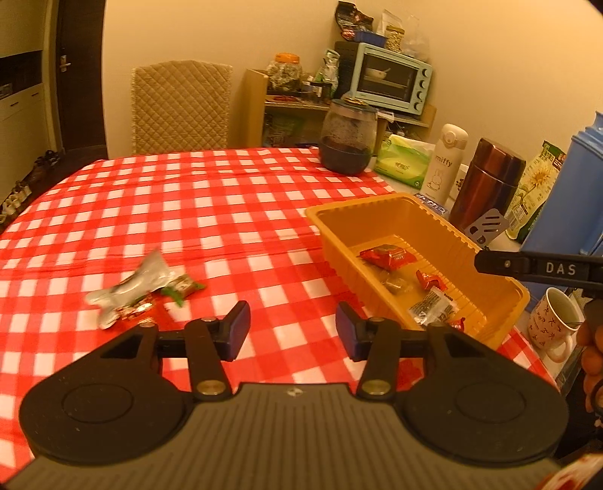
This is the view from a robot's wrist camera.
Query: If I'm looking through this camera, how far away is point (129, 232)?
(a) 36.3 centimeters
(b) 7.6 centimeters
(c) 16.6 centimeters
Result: (a)
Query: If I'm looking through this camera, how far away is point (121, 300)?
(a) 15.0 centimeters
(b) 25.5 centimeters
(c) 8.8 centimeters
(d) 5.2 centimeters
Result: (b)
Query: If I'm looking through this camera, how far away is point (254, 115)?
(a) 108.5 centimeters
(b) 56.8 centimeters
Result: (a)
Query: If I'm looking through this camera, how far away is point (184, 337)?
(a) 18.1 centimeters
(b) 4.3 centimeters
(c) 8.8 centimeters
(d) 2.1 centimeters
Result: (c)
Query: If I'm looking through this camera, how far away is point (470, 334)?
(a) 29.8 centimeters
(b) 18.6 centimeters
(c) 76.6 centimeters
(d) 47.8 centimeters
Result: (a)
